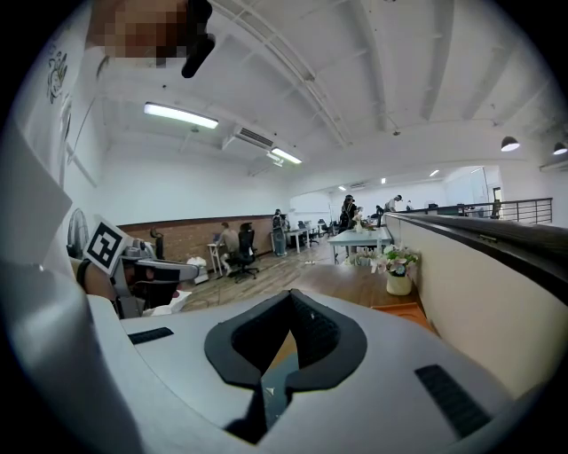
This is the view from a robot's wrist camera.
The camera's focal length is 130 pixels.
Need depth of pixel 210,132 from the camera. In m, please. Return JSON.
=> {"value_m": 2.391}
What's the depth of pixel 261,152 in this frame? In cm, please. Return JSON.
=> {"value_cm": 307.1}
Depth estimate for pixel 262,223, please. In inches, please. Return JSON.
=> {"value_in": 171.9}
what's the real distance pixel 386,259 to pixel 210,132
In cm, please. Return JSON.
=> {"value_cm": 363.9}
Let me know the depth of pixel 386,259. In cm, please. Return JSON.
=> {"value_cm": 42.3}
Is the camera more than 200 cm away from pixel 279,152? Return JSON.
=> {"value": true}
